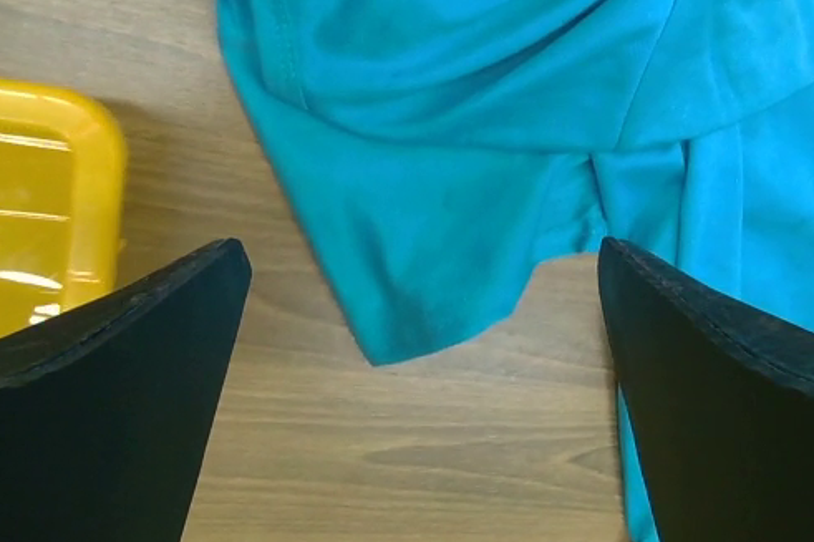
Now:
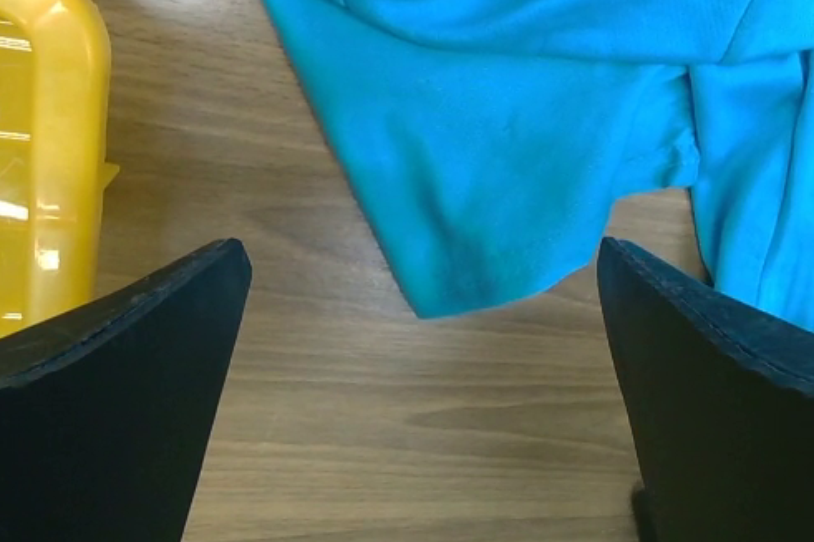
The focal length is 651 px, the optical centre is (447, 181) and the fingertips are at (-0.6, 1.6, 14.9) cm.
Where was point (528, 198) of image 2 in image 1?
[458, 261]
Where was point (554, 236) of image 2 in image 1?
[481, 292]
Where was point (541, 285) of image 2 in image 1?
[471, 334]
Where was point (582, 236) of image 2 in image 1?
[504, 292]
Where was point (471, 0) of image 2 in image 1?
[409, 105]
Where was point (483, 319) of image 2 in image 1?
[426, 366]
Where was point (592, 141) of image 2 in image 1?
[512, 215]
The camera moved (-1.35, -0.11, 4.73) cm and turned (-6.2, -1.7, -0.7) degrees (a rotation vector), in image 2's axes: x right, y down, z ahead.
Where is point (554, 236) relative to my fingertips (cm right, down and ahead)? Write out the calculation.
Match in image 1: (481, 292)
Lens distortion: small
Corrected for the turn = (481, 292) rotated by (6.2, 1.7, 0.7) degrees = (499, 221)
Disparity in x = 499 - 554 = -55 px
Pixels from centre = 499 - 447 = 52 px
Depth = (focal length * move right - pixels from centre * move ahead) / disparity = (651 * (-1.35) - 52 * 4.73) / (-55) = (-878.85 - 245.96) / (-55) = -1124.81 / (-55) = 20.5 cm
Right of the camera = (x - centre x) * depth / focal length = (554 - 447) * 20.5 / 651 = 3.4 cm
Down from the camera = (y - centre y) * depth / focal length = (236 - 181) * 20.5 / 651 = 1.7 cm
From the fingertips = (right, down, depth) - fingertips = (3.4, 1.7, 20.5) - (-0.6, 1.6, 14.9) = (4.0, 0.1, 5.6) cm
Between the fingers? no
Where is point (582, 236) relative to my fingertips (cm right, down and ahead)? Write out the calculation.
Match in image 1: (504, 292)
Lens distortion: small
Corrected for the turn = (504, 292) rotated by (6.2, 1.7, 0.7) degrees = (522, 222)
Disparity in x = 522 - 582 = -60 px
Pixels from centre = 522 - 447 = 75 px
Depth = (focal length * move right - pixels from centre * move ahead) / disparity = (651 * (-1.35) - 75 * 4.73) / (-60) = (-878.85 - 354.75) / (-60) = -1233.6 / (-60) = 20.6 cm
Right of the camera = (x - centre x) * depth / focal length = (582 - 447) * 20.6 / 651 = 4.3 cm
Down from the camera = (y - centre y) * depth / focal length = (236 - 181) * 20.6 / 651 = 1.7 cm
From the fingertips = (right, down, depth) - fingertips = (4.3, 1.7, 20.6) - (-0.6, 1.6, 14.9) = (4.9, 0.1, 5.7) cm
Between the fingers? no
